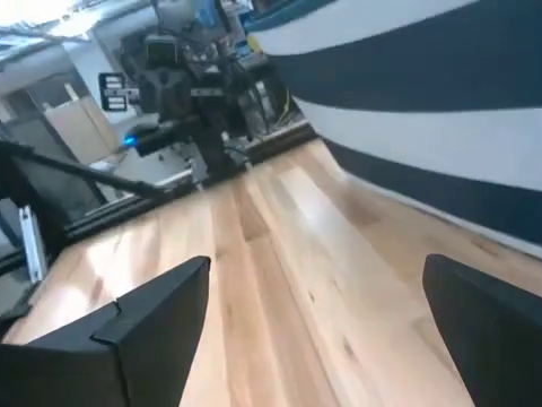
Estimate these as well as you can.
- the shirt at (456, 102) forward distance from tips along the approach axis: 6 inches
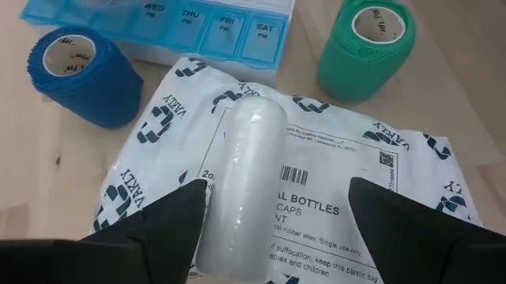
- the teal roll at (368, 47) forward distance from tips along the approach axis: 2 inches
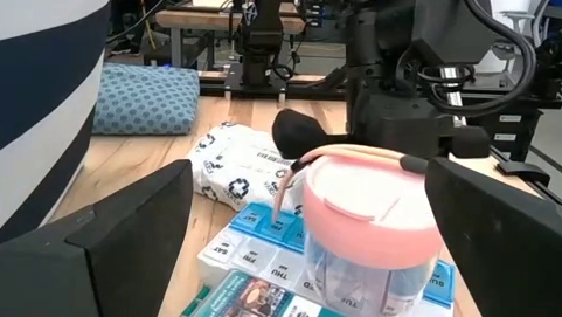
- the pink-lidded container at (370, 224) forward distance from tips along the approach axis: 3 inches
